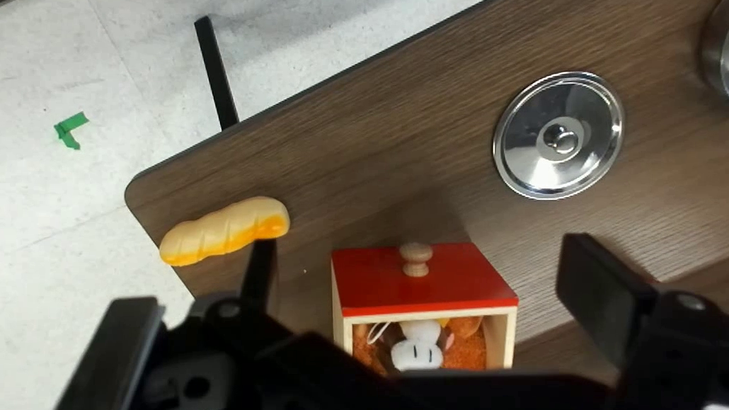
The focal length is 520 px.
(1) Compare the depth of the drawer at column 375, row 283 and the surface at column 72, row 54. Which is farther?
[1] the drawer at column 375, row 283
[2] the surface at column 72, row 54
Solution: 2
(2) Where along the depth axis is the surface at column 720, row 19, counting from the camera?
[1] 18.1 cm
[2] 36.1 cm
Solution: 2
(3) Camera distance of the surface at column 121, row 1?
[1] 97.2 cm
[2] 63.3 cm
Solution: 1
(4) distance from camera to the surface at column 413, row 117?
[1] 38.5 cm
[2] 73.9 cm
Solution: 1
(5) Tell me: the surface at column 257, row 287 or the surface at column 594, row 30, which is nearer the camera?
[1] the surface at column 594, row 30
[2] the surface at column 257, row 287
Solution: 2
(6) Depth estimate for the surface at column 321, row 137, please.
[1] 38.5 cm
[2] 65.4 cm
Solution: 1
